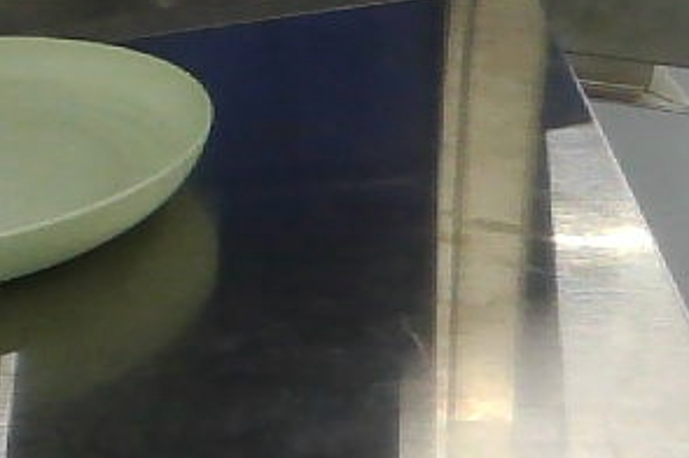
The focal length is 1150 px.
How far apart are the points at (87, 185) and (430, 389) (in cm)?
18.2
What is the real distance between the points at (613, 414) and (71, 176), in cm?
23.8
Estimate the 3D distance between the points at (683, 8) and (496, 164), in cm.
17.1
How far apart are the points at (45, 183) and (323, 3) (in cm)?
38.4
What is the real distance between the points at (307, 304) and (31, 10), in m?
0.46
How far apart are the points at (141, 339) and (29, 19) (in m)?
0.42
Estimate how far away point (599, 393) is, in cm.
32.8
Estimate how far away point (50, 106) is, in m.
0.53
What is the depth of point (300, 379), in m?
0.34
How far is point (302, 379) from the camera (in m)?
0.34
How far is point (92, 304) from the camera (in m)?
0.40
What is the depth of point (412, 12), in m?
0.82
